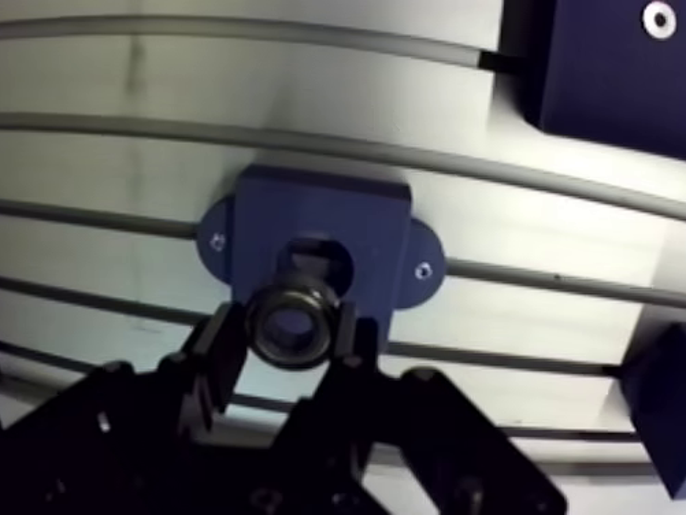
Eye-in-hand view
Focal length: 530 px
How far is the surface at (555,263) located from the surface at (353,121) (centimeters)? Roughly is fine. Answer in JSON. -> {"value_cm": 12}
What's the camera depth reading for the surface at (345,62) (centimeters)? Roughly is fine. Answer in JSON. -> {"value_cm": 22}
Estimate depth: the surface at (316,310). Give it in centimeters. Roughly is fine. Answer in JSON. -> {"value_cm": 17}
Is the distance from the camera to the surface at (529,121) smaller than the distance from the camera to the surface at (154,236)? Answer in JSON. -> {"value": true}
